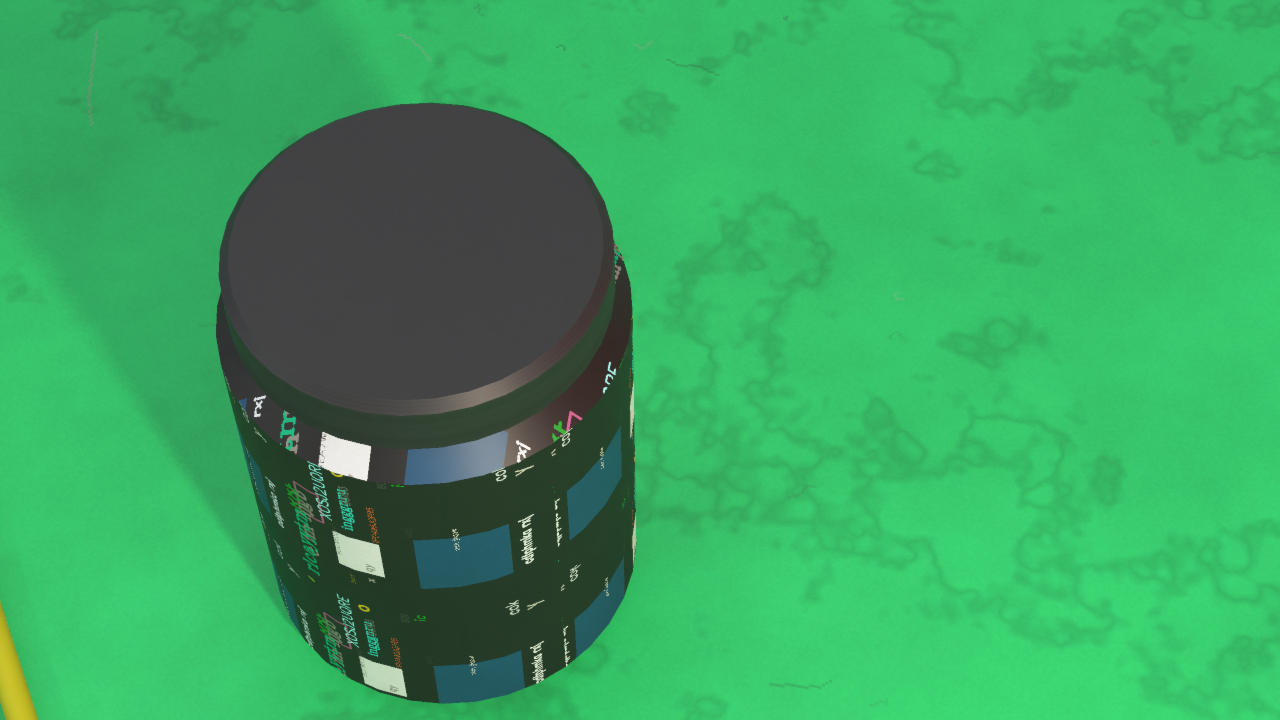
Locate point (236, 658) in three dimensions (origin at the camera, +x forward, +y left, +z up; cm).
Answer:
(52.9, 8.8, -6.5)

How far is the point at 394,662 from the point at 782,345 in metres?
0.13

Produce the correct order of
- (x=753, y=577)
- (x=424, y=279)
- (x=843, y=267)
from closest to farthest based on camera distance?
(x=424, y=279)
(x=753, y=577)
(x=843, y=267)

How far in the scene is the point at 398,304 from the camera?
443 millimetres

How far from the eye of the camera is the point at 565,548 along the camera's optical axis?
0.48 m

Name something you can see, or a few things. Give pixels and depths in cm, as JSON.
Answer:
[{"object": "jar", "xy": [434, 397], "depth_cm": 43.1}]

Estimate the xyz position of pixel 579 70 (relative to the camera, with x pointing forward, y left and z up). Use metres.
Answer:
(0.627, 0.016, 0.075)

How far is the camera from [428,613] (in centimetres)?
48.3

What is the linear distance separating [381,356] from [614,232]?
0.552 feet

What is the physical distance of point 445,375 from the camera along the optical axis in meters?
0.43

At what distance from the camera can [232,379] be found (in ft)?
1.50

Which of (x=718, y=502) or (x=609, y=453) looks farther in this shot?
(x=718, y=502)

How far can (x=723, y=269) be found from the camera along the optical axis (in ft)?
1.93

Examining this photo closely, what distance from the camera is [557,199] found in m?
0.46

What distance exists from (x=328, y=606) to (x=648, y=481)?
0.300ft

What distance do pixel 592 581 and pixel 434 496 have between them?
0.07m

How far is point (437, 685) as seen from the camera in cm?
50.8
